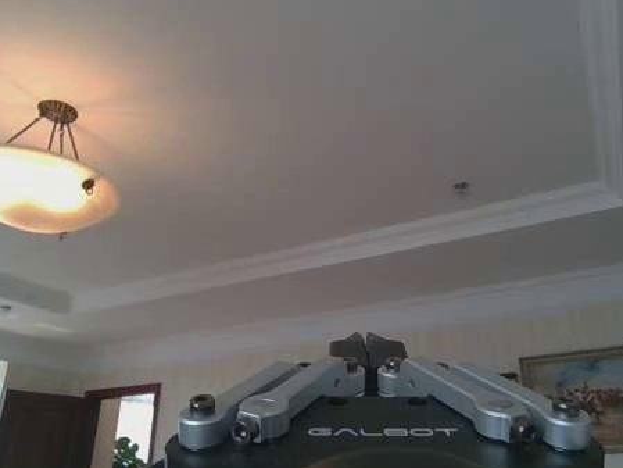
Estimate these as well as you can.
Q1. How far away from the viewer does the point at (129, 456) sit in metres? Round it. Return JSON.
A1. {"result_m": 4.9}

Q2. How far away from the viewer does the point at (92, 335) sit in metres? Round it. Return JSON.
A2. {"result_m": 4.9}

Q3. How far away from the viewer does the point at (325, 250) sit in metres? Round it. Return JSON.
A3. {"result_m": 3.3}

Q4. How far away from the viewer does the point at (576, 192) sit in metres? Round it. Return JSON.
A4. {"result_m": 2.7}

